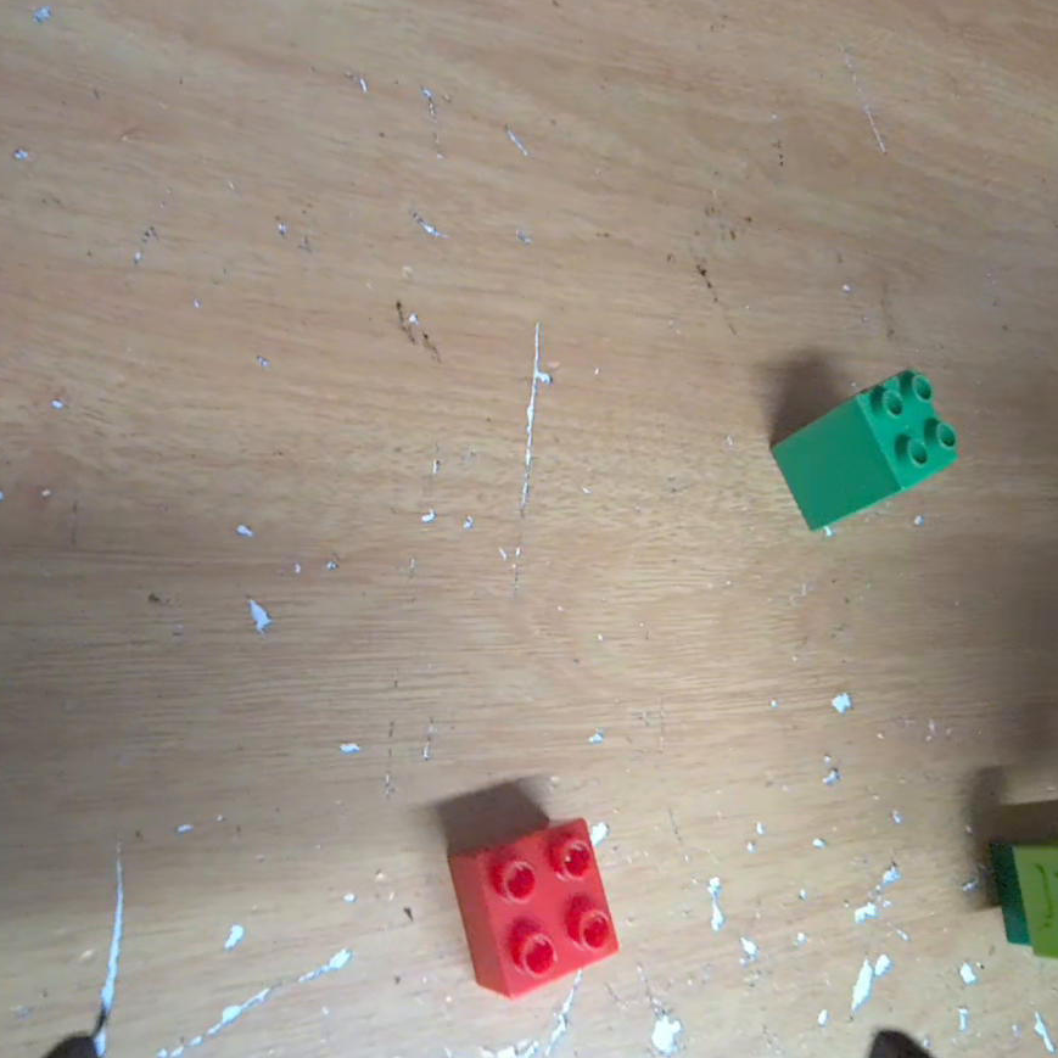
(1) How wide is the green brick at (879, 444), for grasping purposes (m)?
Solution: 0.031 metres
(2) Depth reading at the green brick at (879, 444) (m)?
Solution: 0.256 metres
